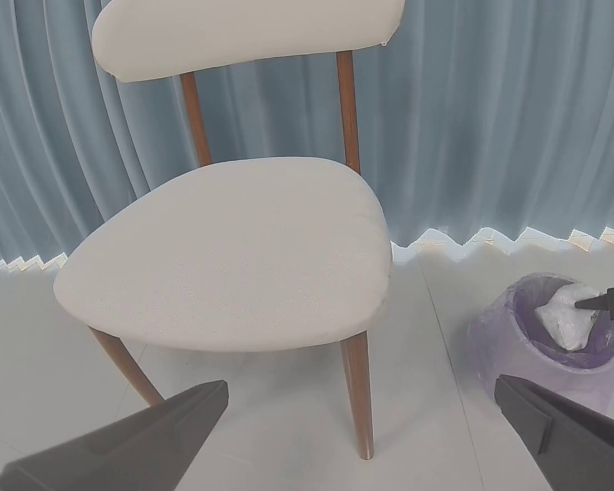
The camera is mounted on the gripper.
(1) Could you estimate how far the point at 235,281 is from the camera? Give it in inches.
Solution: Around 10.4 inches.
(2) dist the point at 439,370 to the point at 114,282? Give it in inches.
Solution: Around 25.1 inches.
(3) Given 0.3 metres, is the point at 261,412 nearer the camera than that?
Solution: No.
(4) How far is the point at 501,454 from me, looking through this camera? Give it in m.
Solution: Around 0.407 metres.
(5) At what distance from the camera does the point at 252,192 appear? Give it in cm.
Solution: Around 40.0 centimetres.
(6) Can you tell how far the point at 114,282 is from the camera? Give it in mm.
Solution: Around 282 millimetres.
